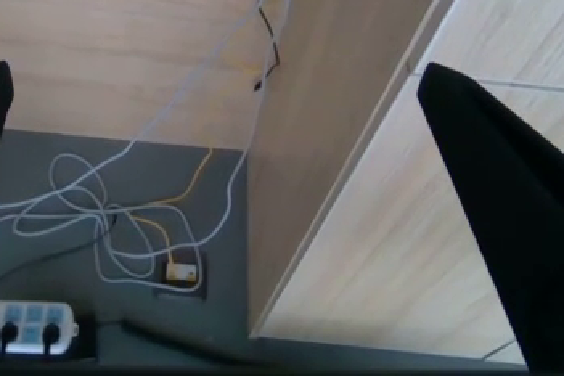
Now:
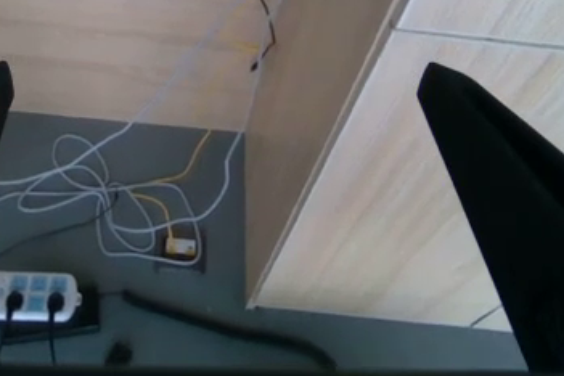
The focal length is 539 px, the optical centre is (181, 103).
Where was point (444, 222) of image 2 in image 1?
[458, 260]
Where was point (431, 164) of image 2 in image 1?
[447, 205]
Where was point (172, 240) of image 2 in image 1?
[172, 265]
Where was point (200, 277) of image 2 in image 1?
[201, 305]
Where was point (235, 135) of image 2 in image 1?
[239, 155]
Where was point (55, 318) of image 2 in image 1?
[50, 351]
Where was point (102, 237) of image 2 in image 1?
[99, 262]
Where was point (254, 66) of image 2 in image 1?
[258, 86]
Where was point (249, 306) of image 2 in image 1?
[252, 336]
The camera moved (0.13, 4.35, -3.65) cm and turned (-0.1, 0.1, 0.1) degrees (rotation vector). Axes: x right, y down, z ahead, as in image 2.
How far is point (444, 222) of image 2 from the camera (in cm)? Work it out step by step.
In image 1: (458, 260)
Lens distortion: small
Without the rotation = (458, 260) rotated by (0.1, -0.1, -0.1) degrees = (457, 258)
Disparity in y = 258 - 222 = 36 px
Pixels from centre = 258 - 103 = 155 px
Depth = (focal length * move down - pixels from centre * move ahead) / disparity = (539 * 4.35 - 155 * (-3.65)) / 36 = (2344.65 - (-565.75)) / 36 = 2910.4 / 36 = 80.8 cm
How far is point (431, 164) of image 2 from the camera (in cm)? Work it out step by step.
In image 1: (447, 205)
Lens distortion: small
Without the rotation = (447, 205) rotated by (0.1, -0.1, -0.1) degrees = (446, 203)
Disparity in y = 203 - 164 = 39 px
Pixels from centre = 203 - 103 = 100 px
Depth = (focal length * move down - pixels from centre * move ahead) / disparity = (539 * 4.35 - 100 * (-3.65)) / 39 = (2344.65 - (-365)) / 39 = 2709.65 / 39 = 69.5 cm
